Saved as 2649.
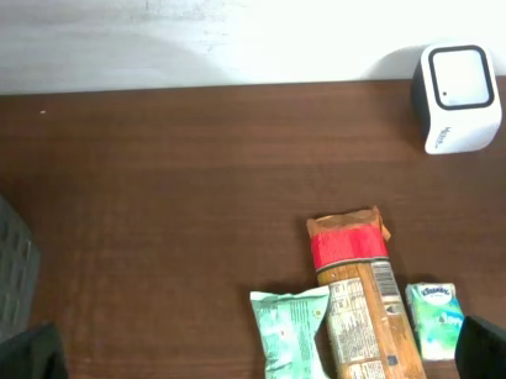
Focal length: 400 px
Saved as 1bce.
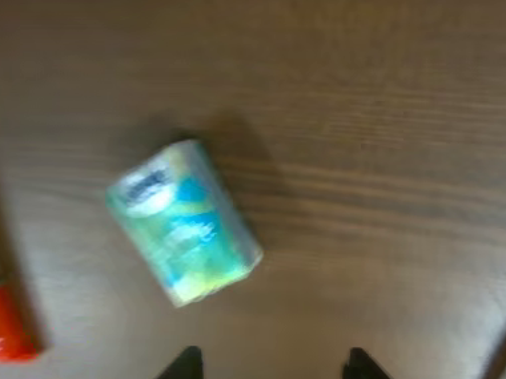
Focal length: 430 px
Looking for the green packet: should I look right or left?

left

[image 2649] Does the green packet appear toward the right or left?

right

